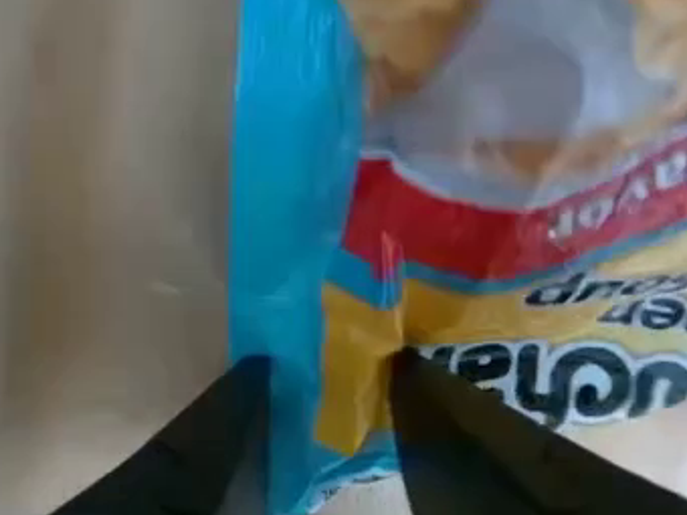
- depth of the point at (27,447) (millimetres): 88
- camera range to the point at (605,239) (millimetres): 125
- the point at (320,265) range from camera (millimetres): 101
- Distance (the point at (25,237), the point at (27,447)) (millimetres): 31
- 3D distance between the point at (116,487) and the point at (320,265) (millimetres): 48
- the point at (77,188) camera distance (millimetres): 81
- sensor-to-point at (9,400) distance (millimetres): 85
